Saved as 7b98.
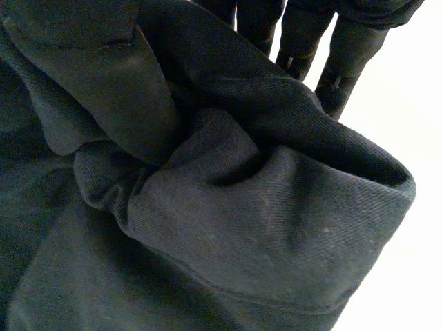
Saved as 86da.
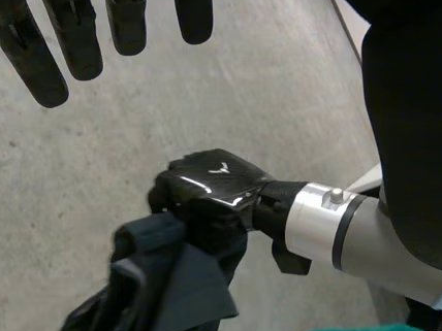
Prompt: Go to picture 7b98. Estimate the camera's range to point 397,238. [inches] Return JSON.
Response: {"value_in": 19.0}

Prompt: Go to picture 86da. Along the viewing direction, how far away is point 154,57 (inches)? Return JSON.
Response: {"value_in": 42.1}

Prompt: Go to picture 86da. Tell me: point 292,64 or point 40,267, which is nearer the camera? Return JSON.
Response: {"value": "point 40,267"}

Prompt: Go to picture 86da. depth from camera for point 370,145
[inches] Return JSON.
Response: {"value_in": 83.8}

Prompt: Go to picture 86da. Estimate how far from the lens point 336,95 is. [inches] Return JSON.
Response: {"value_in": 77.9}

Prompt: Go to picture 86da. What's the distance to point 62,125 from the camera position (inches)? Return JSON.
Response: {"value_in": 31.2}

